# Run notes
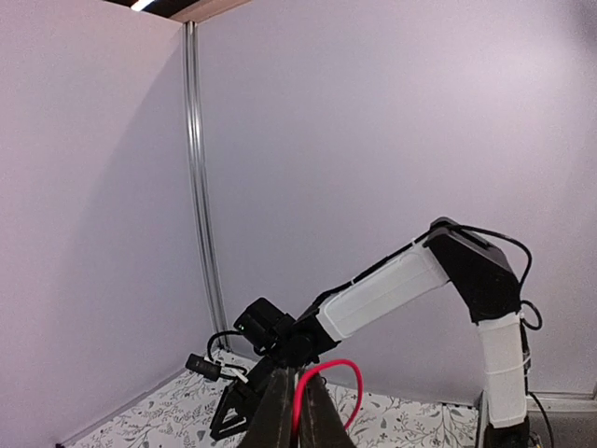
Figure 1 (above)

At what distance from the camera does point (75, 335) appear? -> 523 mm
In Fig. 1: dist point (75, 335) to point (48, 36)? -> 615 mm
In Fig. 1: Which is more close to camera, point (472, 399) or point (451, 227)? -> Point (451, 227)
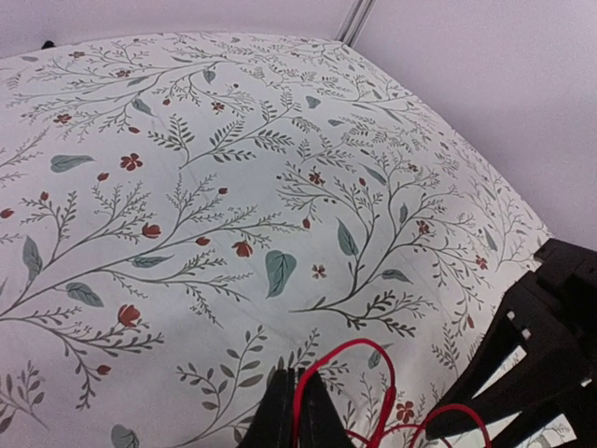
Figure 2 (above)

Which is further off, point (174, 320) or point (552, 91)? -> Point (552, 91)
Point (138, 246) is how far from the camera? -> 163 mm
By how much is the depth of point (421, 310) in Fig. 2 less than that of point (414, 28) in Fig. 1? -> 300 mm
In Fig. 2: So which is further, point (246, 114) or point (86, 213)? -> Point (246, 114)
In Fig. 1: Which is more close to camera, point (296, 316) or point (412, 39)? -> Point (412, 39)
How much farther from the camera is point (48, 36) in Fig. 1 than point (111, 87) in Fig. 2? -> 190 mm
